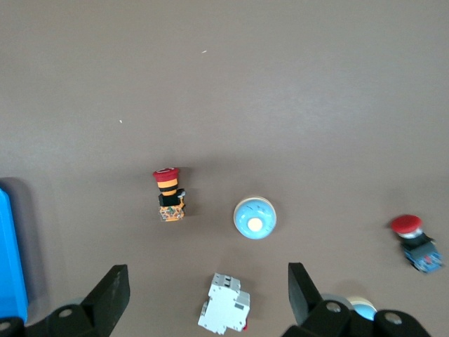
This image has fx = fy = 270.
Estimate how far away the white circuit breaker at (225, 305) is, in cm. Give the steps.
True size ≈ 6.5 cm
Edge pixels: (208, 299), (248, 313)
Apparent size = √((248 - 208)² + (313 - 299)²) = 42 px
Distance = focal length × true size / apparent size = 270 × 6.5 / 42 = 41.8 cm
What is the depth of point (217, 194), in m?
0.425
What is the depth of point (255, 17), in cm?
38.5
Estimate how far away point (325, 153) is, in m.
0.401
